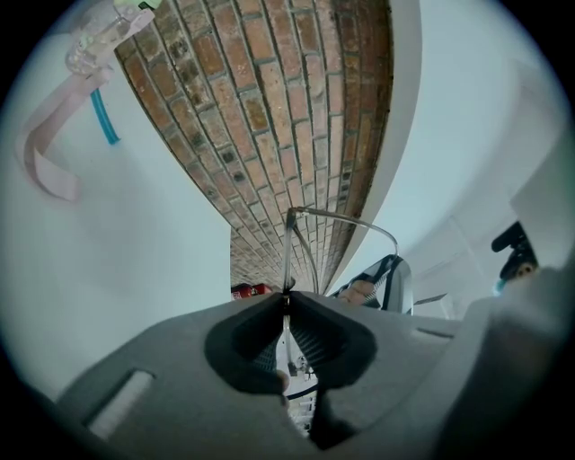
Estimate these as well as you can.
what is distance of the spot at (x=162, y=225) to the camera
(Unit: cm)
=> 24.3
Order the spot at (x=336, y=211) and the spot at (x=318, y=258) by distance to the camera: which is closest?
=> spot at (x=336, y=211)
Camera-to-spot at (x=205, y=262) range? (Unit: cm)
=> 37.4
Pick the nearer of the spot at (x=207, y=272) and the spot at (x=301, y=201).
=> spot at (x=207, y=272)
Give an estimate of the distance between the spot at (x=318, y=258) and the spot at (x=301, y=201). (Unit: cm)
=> 83.5
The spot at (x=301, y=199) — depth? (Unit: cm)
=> 59.0
